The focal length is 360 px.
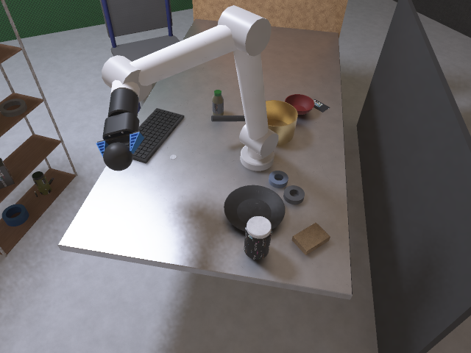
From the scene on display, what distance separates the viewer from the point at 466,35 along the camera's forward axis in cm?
360.4

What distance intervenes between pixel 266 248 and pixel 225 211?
0.194m

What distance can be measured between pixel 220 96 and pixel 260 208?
1.744 ft

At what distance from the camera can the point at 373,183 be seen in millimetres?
1921

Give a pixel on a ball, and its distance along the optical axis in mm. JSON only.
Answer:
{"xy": [118, 157], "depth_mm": 815}

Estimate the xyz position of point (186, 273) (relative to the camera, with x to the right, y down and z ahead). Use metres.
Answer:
(-0.233, 0.462, 1.728)

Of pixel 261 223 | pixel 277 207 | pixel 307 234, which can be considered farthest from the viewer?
pixel 277 207

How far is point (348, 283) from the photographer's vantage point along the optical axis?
1003 mm

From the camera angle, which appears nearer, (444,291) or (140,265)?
(444,291)

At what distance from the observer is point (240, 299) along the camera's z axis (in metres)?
1.643

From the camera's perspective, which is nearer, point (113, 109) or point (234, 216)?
point (113, 109)

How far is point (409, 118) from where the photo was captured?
4.982 feet

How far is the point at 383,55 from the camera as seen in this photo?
2.083 meters

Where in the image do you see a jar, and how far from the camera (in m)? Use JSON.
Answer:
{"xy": [257, 237], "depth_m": 0.968}

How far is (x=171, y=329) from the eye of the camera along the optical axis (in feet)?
5.060

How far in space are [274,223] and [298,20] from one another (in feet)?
4.764

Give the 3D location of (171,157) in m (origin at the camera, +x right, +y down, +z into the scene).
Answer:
(-0.237, -0.069, 1.335)

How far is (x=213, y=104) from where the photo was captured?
4.867ft

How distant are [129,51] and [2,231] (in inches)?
49.64
